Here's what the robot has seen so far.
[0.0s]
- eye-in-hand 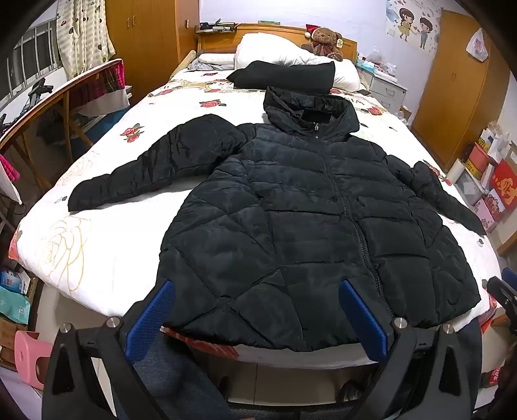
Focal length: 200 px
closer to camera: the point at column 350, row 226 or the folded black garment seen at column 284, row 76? It looks like the point at column 350, row 226 is nearer.
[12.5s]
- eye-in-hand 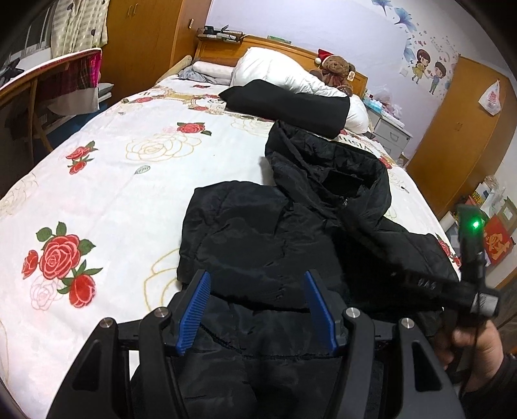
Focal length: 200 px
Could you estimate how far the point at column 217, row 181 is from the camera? Estimated at 0.377 metres.
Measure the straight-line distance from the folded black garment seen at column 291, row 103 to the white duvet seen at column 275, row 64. I get 0.434 metres.
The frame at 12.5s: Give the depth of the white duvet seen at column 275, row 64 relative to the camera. 0.864 metres, roughly.
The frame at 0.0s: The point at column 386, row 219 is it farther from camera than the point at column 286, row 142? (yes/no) No
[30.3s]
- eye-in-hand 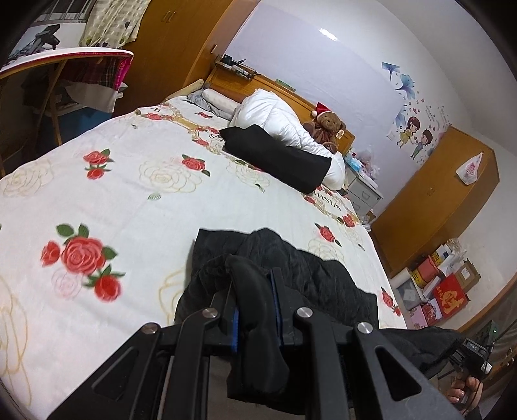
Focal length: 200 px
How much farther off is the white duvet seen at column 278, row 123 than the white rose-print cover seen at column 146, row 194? The gap is 0.660 metres.
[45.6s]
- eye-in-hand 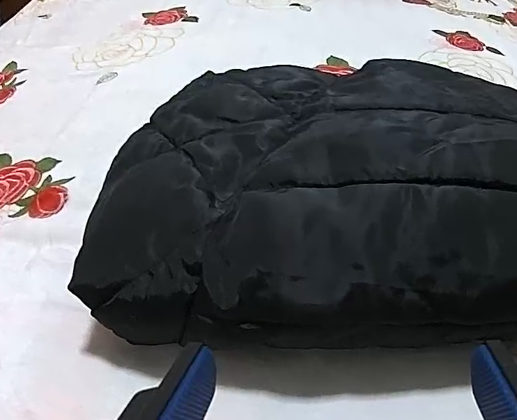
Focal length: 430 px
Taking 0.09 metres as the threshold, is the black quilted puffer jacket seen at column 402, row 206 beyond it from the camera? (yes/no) Yes
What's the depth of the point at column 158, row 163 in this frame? I'd estimate 0.260 metres.
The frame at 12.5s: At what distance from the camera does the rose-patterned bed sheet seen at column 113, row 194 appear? Estimated at 0.292 metres.
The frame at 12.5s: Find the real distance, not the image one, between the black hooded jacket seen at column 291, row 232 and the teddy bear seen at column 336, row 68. 1.496 metres
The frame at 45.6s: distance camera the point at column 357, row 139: Roughly 0.243 metres from the viewpoint.
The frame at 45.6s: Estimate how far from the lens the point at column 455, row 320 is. Close to 0.195 metres.
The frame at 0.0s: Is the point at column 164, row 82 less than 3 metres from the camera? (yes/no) Yes
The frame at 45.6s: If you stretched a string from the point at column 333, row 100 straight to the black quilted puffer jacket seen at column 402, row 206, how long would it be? Best guess: 0.118 metres.
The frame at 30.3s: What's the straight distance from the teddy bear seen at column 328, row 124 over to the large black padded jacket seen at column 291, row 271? ~1.481 metres
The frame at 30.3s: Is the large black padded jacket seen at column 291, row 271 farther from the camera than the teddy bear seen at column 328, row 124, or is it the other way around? I think the teddy bear.
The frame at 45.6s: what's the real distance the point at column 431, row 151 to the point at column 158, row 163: Looks like 0.163 metres.
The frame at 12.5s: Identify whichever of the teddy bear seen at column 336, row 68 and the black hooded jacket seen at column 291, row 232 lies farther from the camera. the teddy bear
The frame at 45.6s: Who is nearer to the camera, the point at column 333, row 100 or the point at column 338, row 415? The point at column 338, row 415 is closer to the camera.
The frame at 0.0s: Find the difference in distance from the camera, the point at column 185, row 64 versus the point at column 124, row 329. I'd say 1.047 metres.
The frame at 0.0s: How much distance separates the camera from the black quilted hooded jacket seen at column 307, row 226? It's roughly 0.240 metres from the lens.
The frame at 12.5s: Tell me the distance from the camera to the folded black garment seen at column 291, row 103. About 0.704 metres from the camera.
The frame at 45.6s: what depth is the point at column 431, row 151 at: Looks like 0.227 metres.
